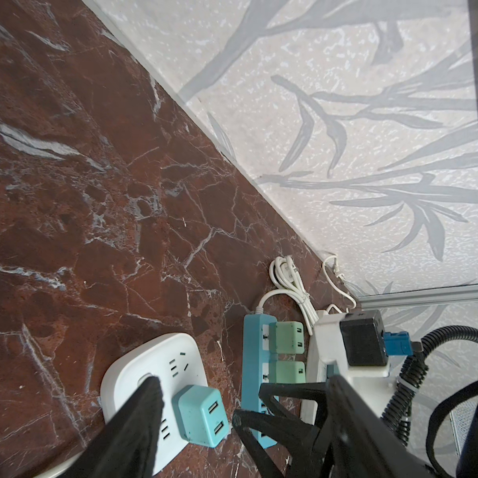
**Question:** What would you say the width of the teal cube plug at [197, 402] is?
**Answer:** Around 4.7 cm, I'd say.

